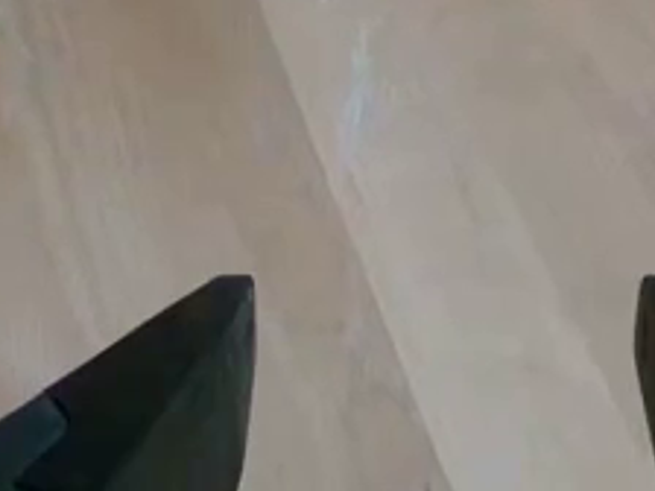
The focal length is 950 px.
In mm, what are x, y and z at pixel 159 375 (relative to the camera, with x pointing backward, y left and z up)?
(-81, 14, -11)

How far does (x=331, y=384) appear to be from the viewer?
0.22 metres

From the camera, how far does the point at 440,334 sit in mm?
227

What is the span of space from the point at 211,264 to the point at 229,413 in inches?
5.25

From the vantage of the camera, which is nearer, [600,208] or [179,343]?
[179,343]

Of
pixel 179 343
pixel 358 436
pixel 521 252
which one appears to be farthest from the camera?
pixel 521 252

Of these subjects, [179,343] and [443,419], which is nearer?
[179,343]

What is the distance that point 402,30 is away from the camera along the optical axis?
0.28 metres

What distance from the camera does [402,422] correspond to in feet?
0.70

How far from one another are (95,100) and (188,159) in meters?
0.03

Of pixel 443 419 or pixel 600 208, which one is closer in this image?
pixel 443 419

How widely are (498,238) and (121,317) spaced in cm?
9.6

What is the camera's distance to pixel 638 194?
0.26 meters

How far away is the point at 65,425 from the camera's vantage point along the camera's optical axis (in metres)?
0.07

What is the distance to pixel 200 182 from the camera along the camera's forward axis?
9.37 inches

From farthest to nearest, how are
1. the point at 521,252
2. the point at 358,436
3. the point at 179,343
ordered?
the point at 521,252
the point at 358,436
the point at 179,343

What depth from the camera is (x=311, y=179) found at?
0.800 ft

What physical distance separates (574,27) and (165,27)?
12.5 cm

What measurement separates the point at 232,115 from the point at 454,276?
0.235ft

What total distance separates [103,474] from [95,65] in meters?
0.20

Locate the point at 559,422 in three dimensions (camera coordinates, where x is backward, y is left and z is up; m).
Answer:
(-0.220, -0.053, -0.040)

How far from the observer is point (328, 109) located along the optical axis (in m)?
0.26

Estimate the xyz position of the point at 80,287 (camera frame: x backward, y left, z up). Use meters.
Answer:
(-0.219, 0.056, -0.009)
